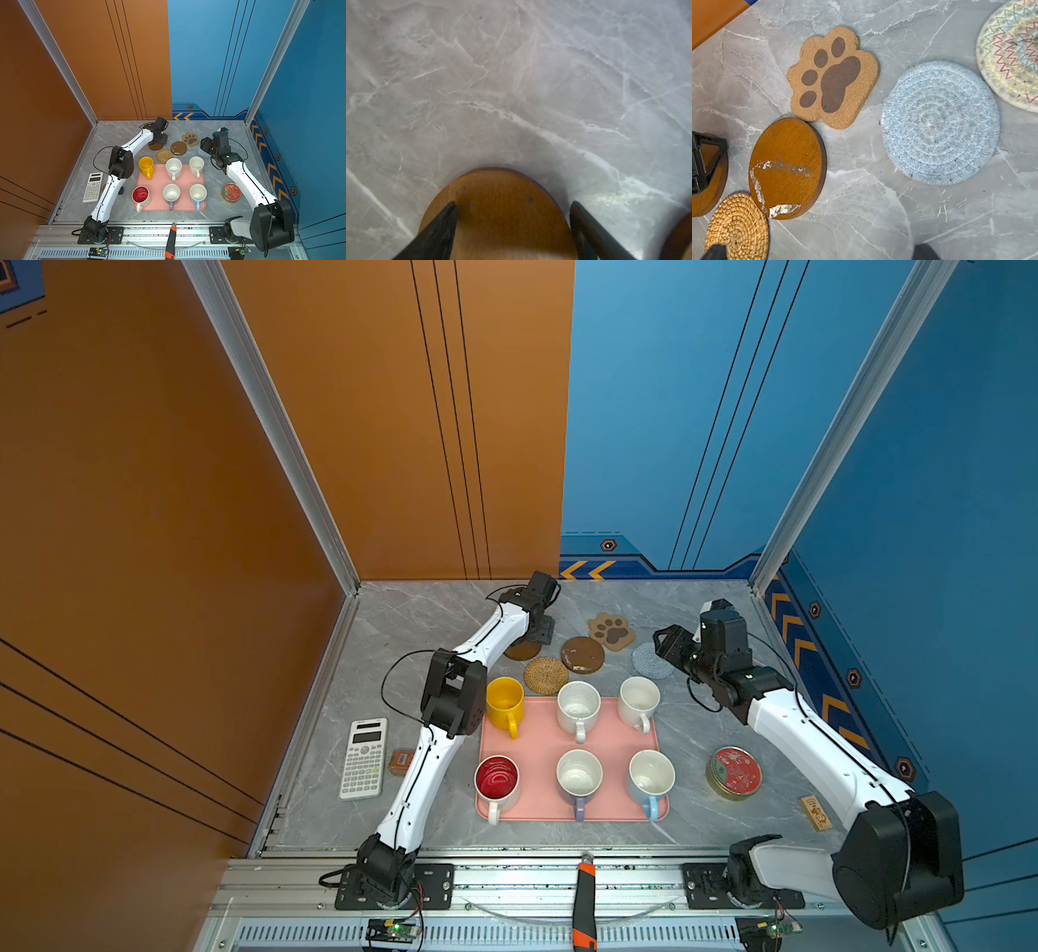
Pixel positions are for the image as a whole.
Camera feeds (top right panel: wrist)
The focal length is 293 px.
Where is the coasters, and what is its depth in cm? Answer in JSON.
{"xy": [940, 124], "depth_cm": 26.6}
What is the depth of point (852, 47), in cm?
34.6
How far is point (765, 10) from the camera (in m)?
0.467
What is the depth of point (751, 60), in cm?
44.9
